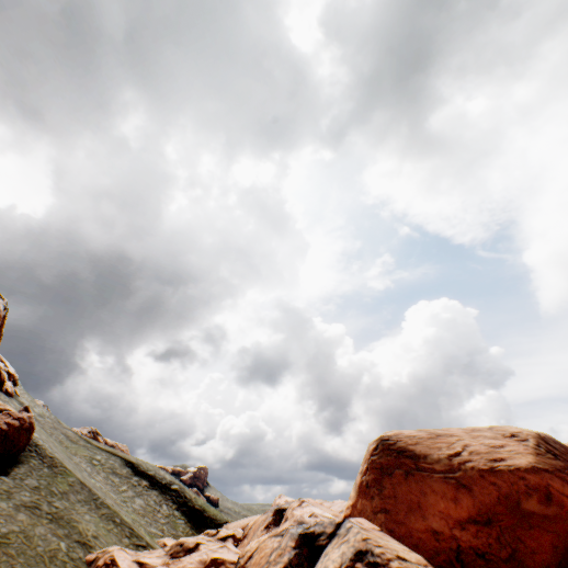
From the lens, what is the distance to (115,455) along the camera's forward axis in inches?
2212

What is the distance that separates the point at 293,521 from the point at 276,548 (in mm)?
2616

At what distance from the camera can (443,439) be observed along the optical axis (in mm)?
20078

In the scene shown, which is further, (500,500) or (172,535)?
(172,535)

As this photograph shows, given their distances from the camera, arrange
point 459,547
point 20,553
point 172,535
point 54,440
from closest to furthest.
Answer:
point 459,547 → point 20,553 → point 172,535 → point 54,440

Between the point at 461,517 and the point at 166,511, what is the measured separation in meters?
45.8

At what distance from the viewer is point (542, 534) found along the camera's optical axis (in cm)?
1585

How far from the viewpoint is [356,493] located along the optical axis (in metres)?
20.0

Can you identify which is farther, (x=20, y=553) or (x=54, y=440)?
(x=54, y=440)

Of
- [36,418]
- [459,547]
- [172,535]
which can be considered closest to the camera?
[459,547]

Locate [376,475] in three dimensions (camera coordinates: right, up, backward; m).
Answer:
(4.87, -10.24, -19.14)

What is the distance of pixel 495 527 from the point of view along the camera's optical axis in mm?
16247

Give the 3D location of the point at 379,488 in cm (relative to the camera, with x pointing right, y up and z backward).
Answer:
(490, -1064, -1863)

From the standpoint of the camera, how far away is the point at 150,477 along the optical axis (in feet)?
179

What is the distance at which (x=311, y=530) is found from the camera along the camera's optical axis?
17.4 meters

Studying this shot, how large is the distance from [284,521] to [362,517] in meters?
5.50

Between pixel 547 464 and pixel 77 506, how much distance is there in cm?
3381

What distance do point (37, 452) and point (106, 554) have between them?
1491cm

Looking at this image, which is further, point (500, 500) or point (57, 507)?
point (57, 507)

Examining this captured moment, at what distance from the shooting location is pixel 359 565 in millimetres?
14179

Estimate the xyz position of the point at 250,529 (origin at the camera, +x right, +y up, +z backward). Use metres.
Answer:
(-3.23, -22.54, -32.38)

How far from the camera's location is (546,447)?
19.5 meters

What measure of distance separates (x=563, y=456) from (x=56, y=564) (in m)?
30.6
